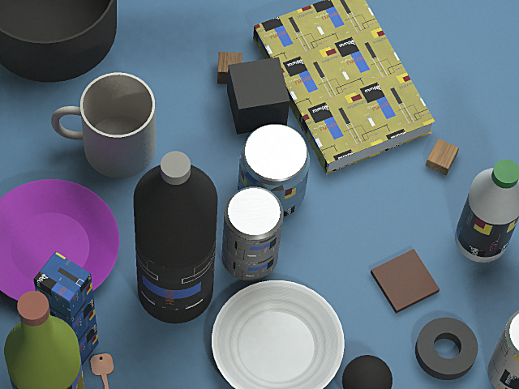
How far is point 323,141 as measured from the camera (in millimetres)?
2002

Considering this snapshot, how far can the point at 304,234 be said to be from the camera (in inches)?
77.87

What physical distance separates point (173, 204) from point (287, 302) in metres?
0.29

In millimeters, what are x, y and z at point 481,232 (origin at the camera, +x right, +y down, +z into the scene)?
(254, 44, 1906)

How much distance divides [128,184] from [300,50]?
10.74 inches

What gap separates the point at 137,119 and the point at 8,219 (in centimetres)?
20.4

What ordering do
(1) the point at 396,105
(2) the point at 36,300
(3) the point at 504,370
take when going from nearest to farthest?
(2) the point at 36,300 → (3) the point at 504,370 → (1) the point at 396,105

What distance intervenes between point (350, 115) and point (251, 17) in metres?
0.20

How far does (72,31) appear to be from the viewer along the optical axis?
2.09 meters

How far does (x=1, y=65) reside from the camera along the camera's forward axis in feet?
6.77

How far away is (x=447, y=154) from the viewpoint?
201.6 centimetres

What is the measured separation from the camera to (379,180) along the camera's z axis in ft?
6.61

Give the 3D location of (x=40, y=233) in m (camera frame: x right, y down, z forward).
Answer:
(-0.257, 0.046, 1.958)

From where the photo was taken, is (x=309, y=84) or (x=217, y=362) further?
(x=309, y=84)

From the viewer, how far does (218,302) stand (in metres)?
1.93

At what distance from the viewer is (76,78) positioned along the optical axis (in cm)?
206.0

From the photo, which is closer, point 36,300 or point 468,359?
point 36,300
